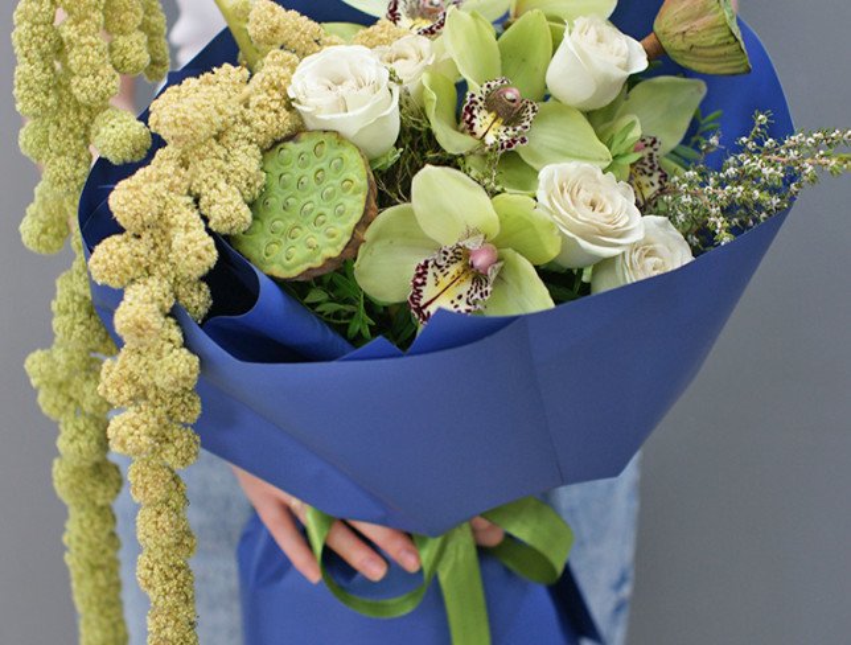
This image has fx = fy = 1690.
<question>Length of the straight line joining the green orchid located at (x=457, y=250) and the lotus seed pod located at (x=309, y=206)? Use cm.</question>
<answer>8.3 centimeters</answer>
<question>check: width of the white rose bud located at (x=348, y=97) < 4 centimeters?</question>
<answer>no</answer>
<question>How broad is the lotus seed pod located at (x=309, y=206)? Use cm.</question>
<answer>8.3 centimeters</answer>
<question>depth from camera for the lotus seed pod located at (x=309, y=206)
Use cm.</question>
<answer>91.2 centimeters</answer>
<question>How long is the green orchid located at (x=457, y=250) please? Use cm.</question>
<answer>10.4 centimeters</answer>
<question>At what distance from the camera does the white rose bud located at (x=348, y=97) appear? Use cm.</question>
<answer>89.3 centimeters</answer>
